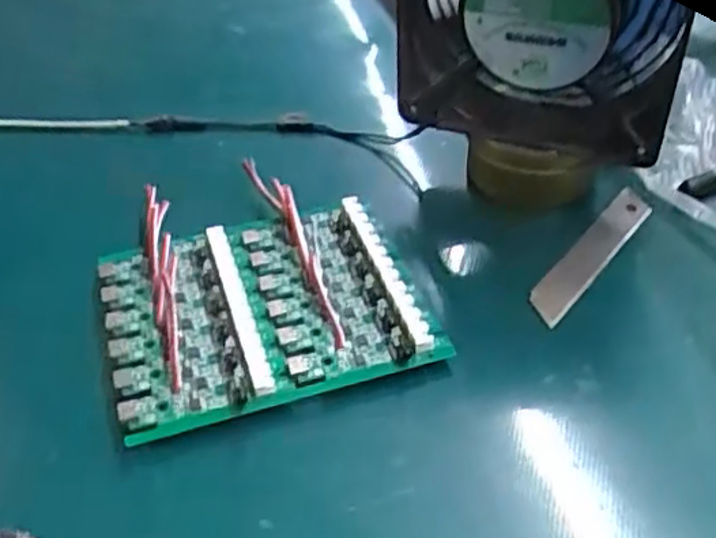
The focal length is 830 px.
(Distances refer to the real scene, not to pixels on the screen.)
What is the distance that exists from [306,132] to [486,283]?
5.30 inches

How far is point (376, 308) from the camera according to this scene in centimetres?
33.1

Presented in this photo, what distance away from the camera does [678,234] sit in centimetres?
37.5

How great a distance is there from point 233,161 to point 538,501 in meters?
0.26

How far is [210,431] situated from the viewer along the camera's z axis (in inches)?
11.77

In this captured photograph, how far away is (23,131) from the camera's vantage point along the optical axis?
0.45 metres

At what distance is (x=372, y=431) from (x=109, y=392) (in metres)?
0.10

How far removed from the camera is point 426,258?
0.41m

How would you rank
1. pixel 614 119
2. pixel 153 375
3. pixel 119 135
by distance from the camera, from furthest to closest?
pixel 119 135
pixel 614 119
pixel 153 375

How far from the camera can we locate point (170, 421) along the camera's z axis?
298 mm

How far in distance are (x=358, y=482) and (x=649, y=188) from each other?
0.657 ft

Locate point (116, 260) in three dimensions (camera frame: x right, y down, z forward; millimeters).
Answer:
(-106, -4, 364)

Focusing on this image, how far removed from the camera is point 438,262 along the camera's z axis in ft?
1.36

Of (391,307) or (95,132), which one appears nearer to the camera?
(391,307)

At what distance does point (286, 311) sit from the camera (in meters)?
0.34

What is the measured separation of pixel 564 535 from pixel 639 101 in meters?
0.18

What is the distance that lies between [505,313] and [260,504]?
131mm

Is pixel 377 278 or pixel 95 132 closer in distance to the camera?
pixel 377 278

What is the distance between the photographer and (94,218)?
493 mm

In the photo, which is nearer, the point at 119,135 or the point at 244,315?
the point at 244,315

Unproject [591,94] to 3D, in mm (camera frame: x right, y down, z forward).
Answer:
(108, -80, 380)

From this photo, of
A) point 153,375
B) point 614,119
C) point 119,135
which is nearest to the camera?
point 153,375

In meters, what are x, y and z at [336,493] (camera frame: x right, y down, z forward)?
(-0.007, 0.078, 0.287)
